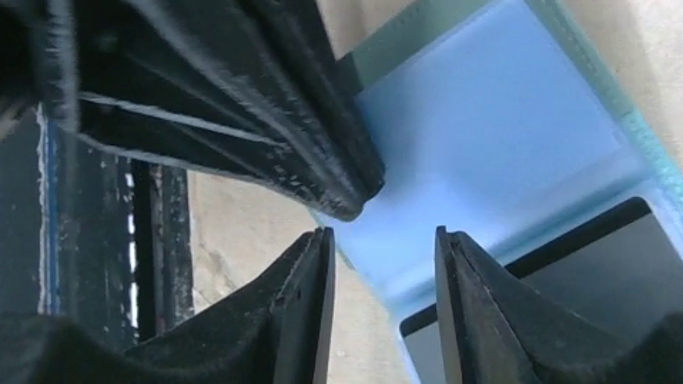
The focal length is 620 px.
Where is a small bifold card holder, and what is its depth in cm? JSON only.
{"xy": [526, 162], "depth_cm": 17.4}
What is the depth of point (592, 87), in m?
0.165
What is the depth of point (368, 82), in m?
0.182
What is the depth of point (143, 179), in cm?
28.9
